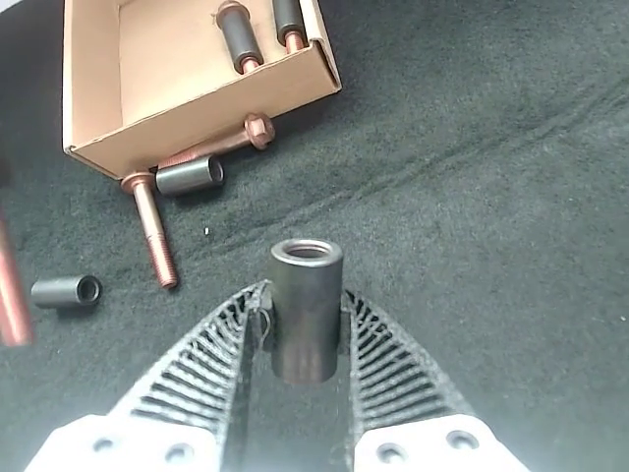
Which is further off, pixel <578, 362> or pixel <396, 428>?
Pixel <578, 362>.
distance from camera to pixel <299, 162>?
About 240 millimetres.
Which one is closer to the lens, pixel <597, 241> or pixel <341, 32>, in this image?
Pixel <597, 241>.
